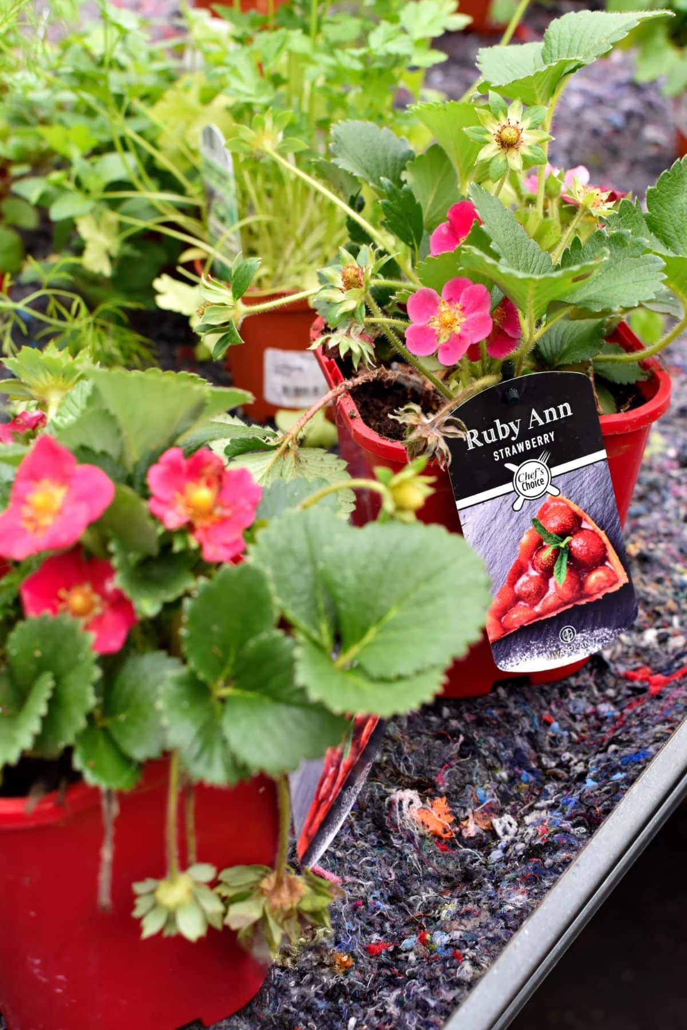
Grasp planning: width of the plant tag at (543, 520)?
Looks like 6.0 centimeters.
How long is the plant tag at (543, 520) from one end to the other?
My estimate is 11.2 centimeters.
The red pot rim at (609, 422) is how far from the camera?
57.0 centimeters.
